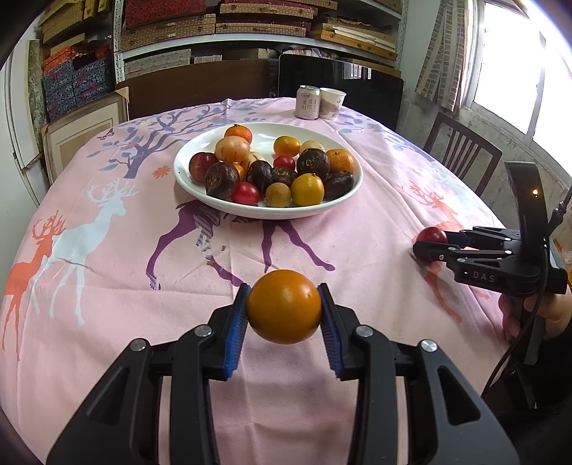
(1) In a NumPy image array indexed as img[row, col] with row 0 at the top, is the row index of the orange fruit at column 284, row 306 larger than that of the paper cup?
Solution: yes
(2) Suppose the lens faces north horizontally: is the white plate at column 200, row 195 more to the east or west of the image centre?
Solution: west
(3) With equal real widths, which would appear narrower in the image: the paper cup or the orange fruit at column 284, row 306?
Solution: the paper cup
